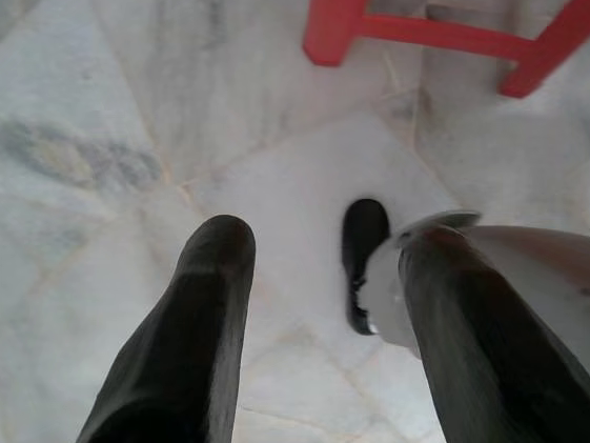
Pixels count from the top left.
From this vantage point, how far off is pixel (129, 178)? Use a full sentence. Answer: The range from the camera to pixel (129, 178) is 653 mm.
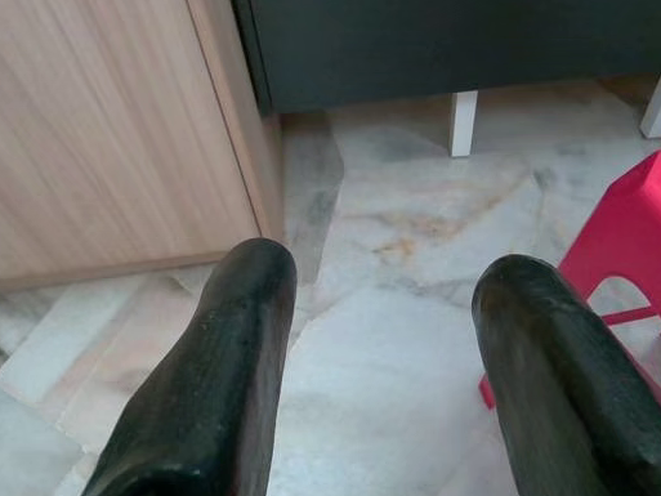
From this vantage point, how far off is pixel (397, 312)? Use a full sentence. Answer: The range from the camera to pixel (397, 312) is 841 mm.
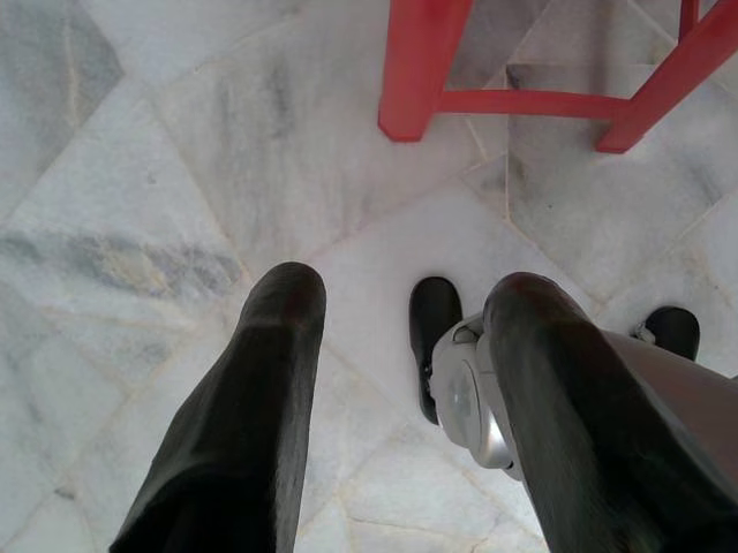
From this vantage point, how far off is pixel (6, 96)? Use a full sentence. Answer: The range from the camera to pixel (6, 96) is 680 mm.
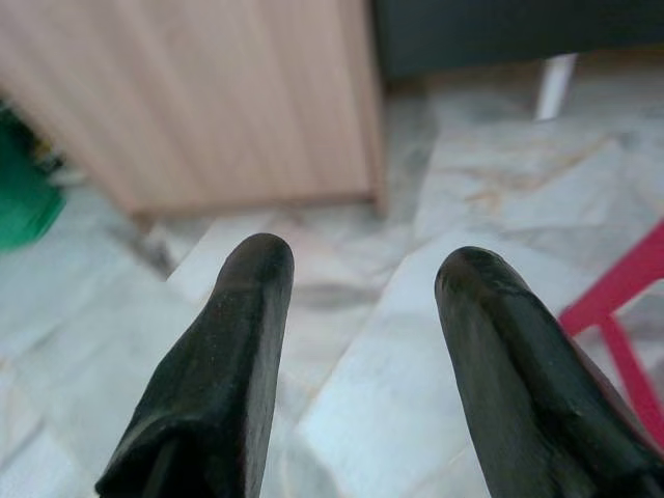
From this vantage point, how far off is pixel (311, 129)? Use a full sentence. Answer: The range from the camera to pixel (311, 129) is 695 mm.
